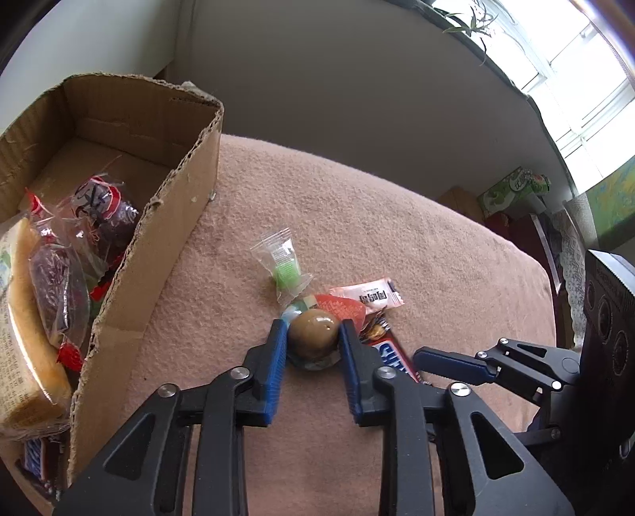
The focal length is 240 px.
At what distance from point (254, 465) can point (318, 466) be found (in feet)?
0.124

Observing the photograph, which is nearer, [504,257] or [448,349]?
[448,349]

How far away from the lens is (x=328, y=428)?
12.0 centimetres

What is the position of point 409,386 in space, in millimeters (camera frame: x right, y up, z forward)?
(31, -40, 68)

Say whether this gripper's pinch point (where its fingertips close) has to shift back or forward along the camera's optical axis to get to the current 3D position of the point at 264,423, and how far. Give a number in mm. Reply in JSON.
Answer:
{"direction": "back", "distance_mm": 65}

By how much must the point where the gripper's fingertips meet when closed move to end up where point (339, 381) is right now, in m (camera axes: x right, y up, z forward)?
(0.016, -0.037, 0.006)

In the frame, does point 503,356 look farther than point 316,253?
No

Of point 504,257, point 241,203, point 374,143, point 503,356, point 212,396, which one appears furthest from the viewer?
point 374,143

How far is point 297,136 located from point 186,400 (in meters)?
0.728

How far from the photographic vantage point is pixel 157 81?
0.109m

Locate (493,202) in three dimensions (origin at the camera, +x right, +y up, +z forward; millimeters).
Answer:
(683, 235, 719)

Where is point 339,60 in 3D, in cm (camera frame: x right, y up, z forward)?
(6.0, 47.0, 41.3)

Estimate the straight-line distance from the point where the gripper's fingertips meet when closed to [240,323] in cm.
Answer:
4.2

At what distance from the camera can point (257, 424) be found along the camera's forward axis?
0.066 meters

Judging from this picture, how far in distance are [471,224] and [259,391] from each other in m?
0.284

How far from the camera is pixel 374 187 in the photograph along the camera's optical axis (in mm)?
204

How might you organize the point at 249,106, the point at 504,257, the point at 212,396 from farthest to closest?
the point at 249,106
the point at 504,257
the point at 212,396

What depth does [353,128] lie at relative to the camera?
60.9 centimetres

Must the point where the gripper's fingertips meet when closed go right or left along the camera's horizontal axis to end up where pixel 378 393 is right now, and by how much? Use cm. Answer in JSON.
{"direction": "right", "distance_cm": 2.2}

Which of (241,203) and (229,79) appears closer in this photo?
(241,203)

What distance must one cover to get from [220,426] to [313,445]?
0.292 feet

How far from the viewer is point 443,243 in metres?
0.211

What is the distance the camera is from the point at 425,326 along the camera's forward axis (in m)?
0.171

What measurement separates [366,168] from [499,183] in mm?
534

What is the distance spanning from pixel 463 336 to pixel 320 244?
15.3cm

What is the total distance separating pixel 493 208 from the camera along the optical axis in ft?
2.360

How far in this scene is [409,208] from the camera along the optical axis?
0.680 feet
